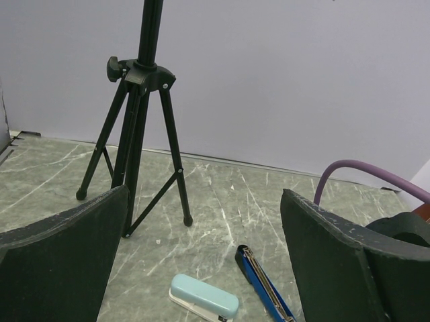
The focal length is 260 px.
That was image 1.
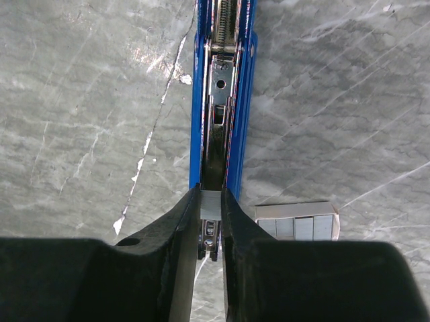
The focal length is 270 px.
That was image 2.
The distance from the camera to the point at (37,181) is twenty centimetres.
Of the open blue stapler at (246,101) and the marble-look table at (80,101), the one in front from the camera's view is the open blue stapler.
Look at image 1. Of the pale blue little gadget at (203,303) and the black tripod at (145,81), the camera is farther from the pale blue little gadget.
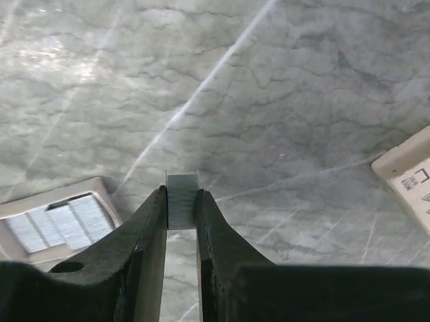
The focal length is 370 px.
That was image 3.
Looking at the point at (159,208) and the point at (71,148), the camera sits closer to the point at (159,208).
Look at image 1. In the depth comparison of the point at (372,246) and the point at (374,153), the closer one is the point at (372,246).
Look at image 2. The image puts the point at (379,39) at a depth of thirteen centimetres.
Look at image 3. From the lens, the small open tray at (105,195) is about seventeen centimetres away.
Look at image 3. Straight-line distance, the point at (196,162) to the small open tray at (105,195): four centimetres.
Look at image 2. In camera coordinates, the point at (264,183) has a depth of eighteen centimetres.
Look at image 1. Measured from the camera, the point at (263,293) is forty-three centimetres away.
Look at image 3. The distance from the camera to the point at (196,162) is seventeen centimetres.
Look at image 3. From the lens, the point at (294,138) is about seventeen centimetres away.
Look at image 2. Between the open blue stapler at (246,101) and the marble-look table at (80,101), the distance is ten centimetres.
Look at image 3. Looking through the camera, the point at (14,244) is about eighteen centimetres away.
